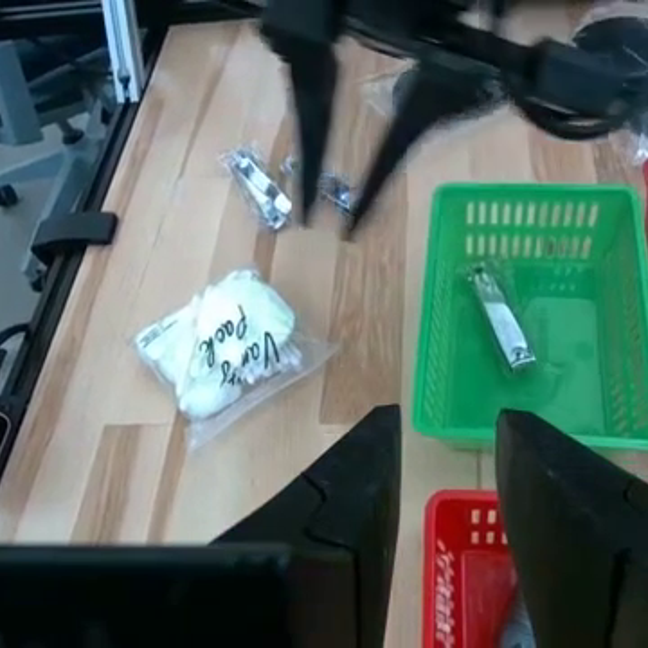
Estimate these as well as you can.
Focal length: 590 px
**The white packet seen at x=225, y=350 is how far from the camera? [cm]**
34 cm.

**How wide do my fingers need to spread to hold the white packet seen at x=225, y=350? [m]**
0.08 m.

